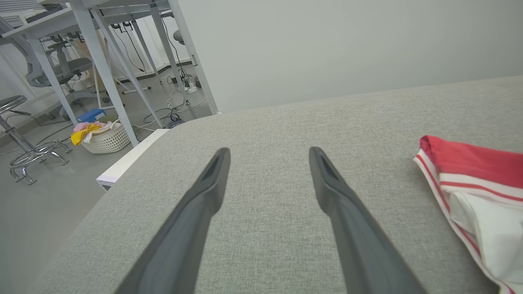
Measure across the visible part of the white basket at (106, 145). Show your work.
True size ≈ 13.0 cm
Opposite edges: (102, 133), (109, 153)
Size in pixels = √((109 - 102)² + (153 - 133)²) = 21 px
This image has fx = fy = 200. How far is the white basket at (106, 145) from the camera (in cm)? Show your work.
Distance from the camera = focal length · true size / size in pixels = 200 · 13.0 / 21 = 123.8 cm
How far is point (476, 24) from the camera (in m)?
0.474
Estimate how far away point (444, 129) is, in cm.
25.1
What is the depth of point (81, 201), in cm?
93.4
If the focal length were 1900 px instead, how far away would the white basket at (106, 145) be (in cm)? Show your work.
Distance from the camera = focal length · true size / size in pixels = 1900 · 13.0 / 21 = 1176.2 cm
